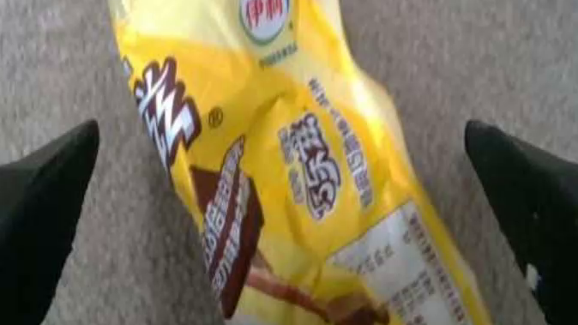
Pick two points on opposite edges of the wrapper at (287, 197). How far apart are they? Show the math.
True span ≈ 6.8 cm
Opposite edges: (200, 238), (405, 142)
Span in the image = √((405 − 200)² + (238 − 142)²) = 226 px
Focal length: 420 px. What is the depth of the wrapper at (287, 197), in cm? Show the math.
Distance = focal length × true span ÷ span in the image = 420 × 6.8 ÷ 226 = 12.6 cm
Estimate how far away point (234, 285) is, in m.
0.109
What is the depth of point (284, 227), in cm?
11.7
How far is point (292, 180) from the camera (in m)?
0.122
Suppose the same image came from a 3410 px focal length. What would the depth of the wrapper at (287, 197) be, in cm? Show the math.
Distance = focal length × true span ÷ span in the image = 3410 × 6.8 ÷ 226 = 102.6 cm
